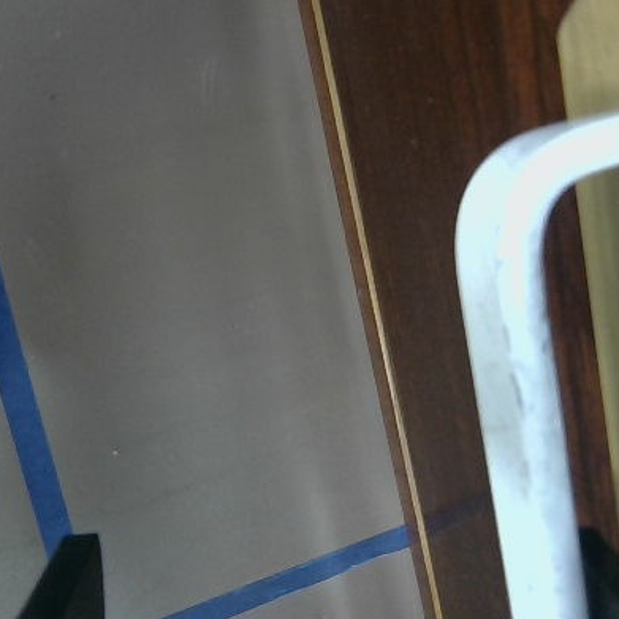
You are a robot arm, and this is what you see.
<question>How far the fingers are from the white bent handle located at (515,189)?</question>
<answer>I'd put it at 9.0 centimeters.</answer>
